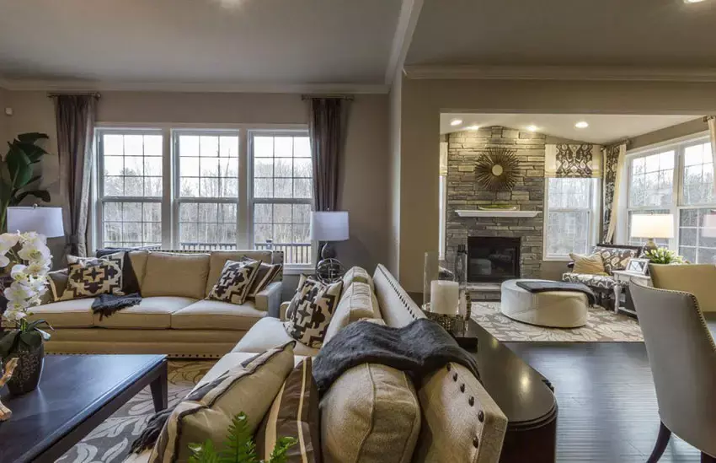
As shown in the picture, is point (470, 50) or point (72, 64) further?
point (72, 64)

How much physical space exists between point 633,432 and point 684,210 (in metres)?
4.23

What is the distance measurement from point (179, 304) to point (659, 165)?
21.5ft

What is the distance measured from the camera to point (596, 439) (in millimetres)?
2002

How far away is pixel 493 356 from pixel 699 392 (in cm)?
91

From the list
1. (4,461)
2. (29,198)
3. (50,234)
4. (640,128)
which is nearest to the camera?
(4,461)

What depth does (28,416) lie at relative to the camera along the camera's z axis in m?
1.44

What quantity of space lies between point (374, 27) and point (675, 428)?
3183mm

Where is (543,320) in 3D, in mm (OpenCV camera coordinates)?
(2079, 1000, 3957)

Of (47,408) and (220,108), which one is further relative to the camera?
(220,108)

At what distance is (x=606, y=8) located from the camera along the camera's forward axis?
238 cm

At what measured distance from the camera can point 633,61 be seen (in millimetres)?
3162

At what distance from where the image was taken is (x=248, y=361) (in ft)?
3.36

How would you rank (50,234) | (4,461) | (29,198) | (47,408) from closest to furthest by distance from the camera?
(4,461) < (47,408) < (50,234) < (29,198)

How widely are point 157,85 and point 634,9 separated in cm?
460

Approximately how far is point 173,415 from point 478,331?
4.27ft

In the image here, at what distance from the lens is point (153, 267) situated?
3494mm

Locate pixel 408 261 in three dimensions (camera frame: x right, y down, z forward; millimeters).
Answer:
(483, 288, 3352)

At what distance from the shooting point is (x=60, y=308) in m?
2.88

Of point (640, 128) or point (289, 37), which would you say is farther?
point (640, 128)

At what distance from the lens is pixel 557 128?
5.48 metres

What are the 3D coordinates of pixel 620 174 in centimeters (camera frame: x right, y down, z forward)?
(422, -91, 569)

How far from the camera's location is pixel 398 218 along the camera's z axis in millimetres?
3418
